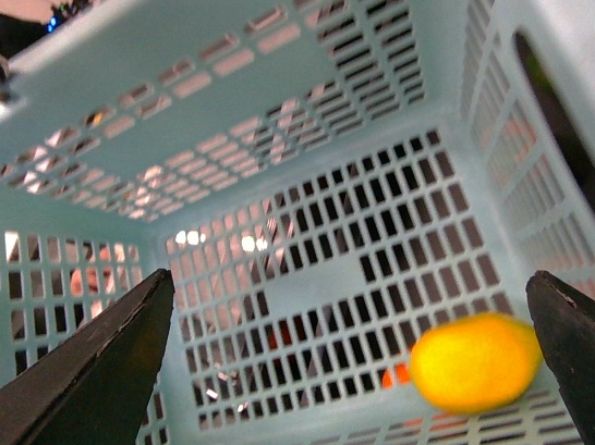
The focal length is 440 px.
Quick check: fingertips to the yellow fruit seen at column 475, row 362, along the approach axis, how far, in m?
0.093 m.
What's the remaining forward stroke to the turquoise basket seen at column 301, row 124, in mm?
214 mm.
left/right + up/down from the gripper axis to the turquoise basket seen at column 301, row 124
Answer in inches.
0.6 in left, 1.8 in down.
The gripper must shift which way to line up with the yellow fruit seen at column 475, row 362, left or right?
Right.
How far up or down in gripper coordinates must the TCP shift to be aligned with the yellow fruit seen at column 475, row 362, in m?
0.146 m down.
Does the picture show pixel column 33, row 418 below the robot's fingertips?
Yes.
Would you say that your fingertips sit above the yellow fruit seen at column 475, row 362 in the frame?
Yes.
